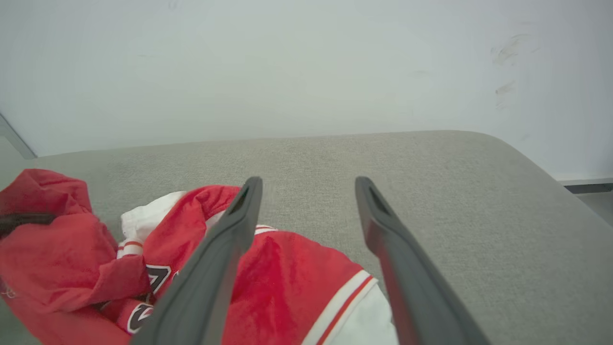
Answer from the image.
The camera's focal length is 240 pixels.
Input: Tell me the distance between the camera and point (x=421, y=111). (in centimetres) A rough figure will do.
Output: The distance from the camera to point (x=421, y=111) comes out to 59 centimetres.
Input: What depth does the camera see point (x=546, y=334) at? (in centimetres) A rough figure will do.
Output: The z-distance from the camera to point (x=546, y=334) is 17 centimetres.
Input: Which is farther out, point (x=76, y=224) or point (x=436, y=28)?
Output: In this photo, of point (x=76, y=224) and point (x=436, y=28), the more distant one is point (x=436, y=28).
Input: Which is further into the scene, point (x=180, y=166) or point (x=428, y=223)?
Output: Between point (x=180, y=166) and point (x=428, y=223), the greater distance from the camera belongs to point (x=180, y=166).
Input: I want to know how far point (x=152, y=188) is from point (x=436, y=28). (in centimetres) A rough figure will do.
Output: The distance from point (x=152, y=188) to point (x=436, y=28) is 62 centimetres.
